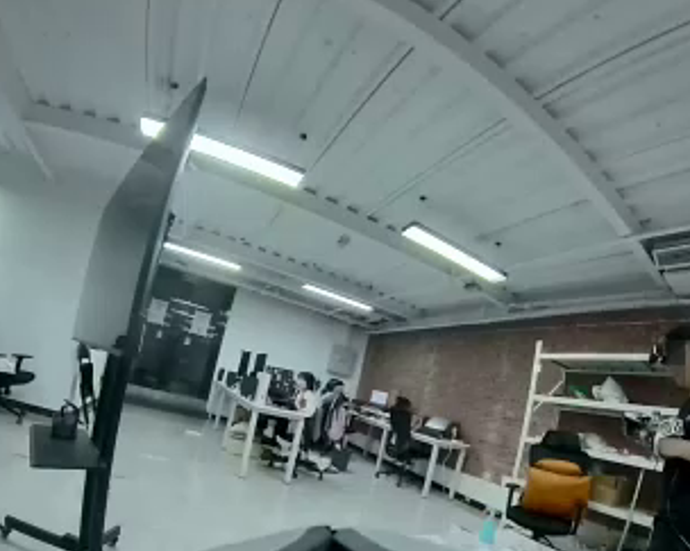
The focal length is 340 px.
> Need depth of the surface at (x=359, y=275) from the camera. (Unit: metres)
5.39 m
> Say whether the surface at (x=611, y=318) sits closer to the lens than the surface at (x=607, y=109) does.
no
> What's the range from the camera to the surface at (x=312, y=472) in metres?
3.70 m
